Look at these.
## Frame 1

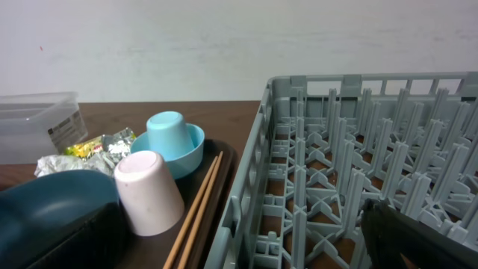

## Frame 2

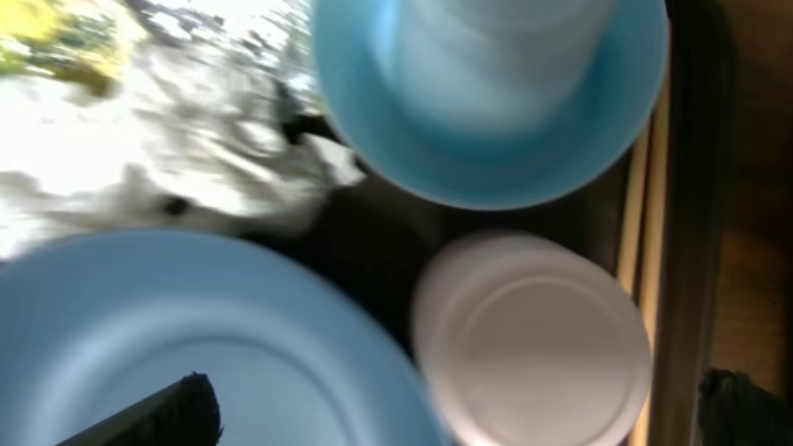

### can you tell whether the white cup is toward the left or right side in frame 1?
Left.

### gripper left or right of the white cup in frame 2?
Left.

